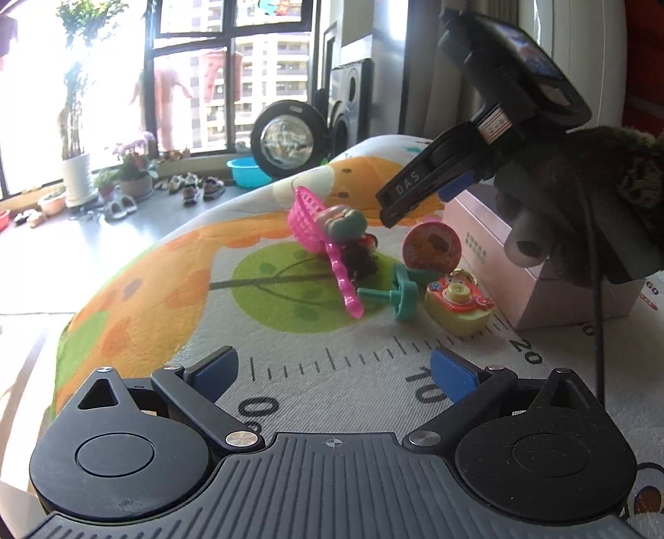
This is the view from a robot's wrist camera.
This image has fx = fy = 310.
1. Tell me the distance between the camera and the spot at (498, 381). [meters] Reply in plain English.
Somewhere near 0.083 m.
2. What's the camera-distance offset of the spot at (107, 112) beyond the spot at (360, 226)? [meters] Reply in plain English.
Around 1.454 m, I think.
3. closer one? the spot at (197, 129) / the spot at (538, 271)
Reply in plain English.
The spot at (538, 271), I think.
4. Please report the distance between the lens and the spot at (123, 207). [meters] Reply in plain English.
Somewhere near 1.658 m.
